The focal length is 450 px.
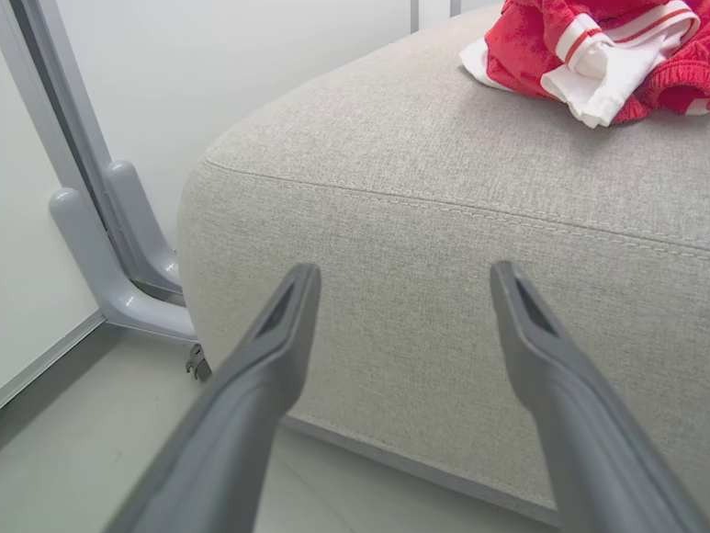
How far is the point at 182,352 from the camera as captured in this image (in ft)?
2.222

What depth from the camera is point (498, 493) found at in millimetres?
360

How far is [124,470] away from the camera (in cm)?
53.8

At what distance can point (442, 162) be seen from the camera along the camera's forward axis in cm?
28.0

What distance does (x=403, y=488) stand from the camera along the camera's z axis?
47.7 cm

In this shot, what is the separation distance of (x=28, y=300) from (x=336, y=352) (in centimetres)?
41.6

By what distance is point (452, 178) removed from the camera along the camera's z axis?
27.0 cm

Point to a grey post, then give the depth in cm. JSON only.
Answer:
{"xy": [78, 202], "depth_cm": 57.6}

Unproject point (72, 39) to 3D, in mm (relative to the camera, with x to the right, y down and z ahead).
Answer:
(-319, -257, 532)

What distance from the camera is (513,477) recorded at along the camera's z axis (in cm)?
32.3

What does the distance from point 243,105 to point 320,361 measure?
59.4 centimetres

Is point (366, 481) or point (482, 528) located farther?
point (366, 481)

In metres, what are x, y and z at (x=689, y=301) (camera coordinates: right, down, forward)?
(0.168, 0.019, 0.206)

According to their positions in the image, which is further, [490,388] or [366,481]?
[366,481]

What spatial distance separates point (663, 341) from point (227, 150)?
1.071 ft

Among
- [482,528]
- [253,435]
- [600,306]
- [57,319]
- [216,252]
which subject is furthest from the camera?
[57,319]

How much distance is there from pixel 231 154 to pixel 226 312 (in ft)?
0.412

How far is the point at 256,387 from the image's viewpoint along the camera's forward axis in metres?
0.079
